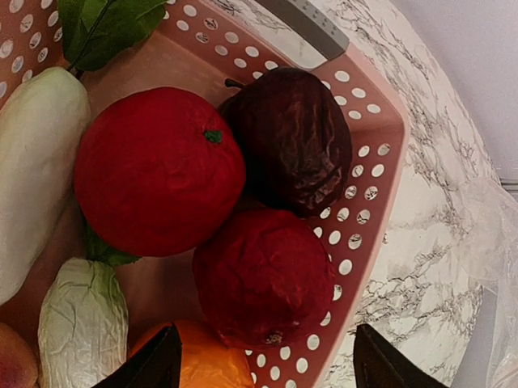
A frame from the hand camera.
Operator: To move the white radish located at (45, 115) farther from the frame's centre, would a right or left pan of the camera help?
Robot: right
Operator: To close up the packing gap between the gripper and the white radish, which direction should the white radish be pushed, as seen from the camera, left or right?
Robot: right
